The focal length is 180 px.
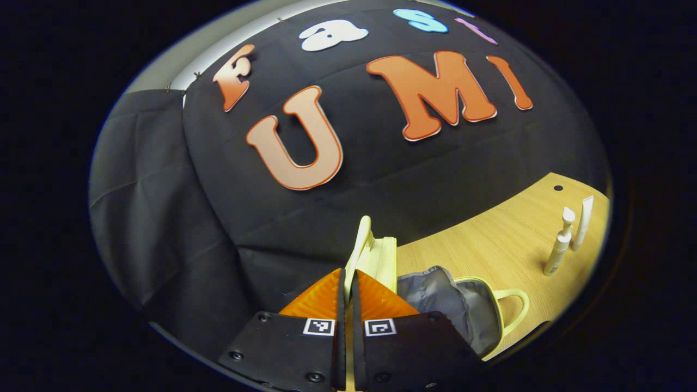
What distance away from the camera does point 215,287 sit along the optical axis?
0.459 metres

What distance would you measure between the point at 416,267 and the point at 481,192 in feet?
1.288

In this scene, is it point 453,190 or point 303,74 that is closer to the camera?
point 303,74

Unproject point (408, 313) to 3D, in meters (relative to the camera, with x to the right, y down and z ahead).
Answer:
(0.033, 0.072, 0.072)

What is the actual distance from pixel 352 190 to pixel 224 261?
623 mm

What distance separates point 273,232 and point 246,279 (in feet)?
0.952

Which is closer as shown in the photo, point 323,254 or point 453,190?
point 453,190

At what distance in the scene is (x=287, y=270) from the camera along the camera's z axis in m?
0.637

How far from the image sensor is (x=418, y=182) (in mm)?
514

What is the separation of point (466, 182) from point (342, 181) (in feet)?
1.403

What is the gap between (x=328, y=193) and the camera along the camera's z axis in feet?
1.777

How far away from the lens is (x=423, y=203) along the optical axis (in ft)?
1.789

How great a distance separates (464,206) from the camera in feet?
1.774

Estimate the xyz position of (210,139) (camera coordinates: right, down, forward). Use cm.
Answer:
(-52.0, -25.5, 46.8)

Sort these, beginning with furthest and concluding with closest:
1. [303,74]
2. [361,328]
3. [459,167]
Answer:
[459,167] > [303,74] > [361,328]

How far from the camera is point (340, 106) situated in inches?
16.85

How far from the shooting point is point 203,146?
0.473 meters

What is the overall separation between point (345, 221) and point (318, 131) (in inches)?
13.40

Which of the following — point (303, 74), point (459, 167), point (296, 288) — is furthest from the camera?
point (296, 288)

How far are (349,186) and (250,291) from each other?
666mm

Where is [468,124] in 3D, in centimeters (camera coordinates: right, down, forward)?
(38.5, -27.1, 41.4)

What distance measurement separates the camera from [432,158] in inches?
18.76
